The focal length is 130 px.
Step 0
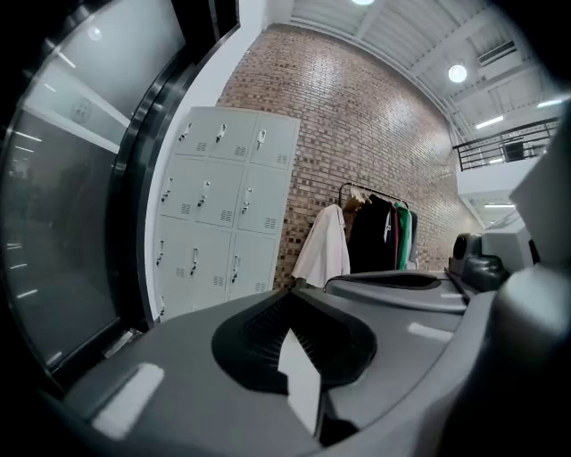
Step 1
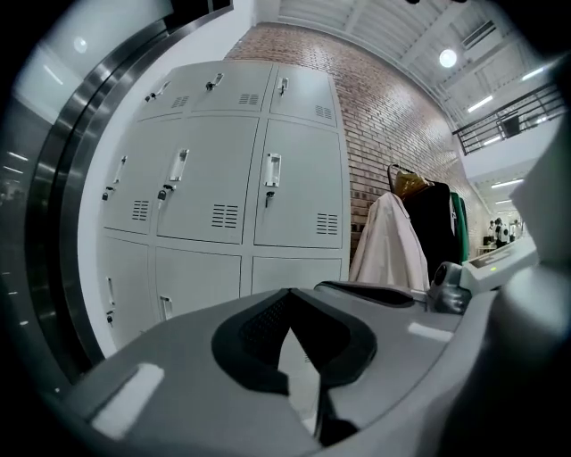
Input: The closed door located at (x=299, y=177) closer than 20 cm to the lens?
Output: No.
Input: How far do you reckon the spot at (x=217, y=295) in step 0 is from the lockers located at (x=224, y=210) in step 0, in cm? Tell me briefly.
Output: ~58.3 cm
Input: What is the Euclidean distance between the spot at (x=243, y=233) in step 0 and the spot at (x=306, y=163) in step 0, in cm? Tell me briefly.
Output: Roughly 97.8 cm in a straight line.
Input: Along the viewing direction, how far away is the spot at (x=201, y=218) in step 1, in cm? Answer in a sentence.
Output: The spot at (x=201, y=218) in step 1 sits about 32.4 cm away.
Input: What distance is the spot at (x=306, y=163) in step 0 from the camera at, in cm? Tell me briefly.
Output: About 131.6 cm.
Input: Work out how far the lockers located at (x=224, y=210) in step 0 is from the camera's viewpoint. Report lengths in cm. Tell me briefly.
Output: Close to 81.0 cm.
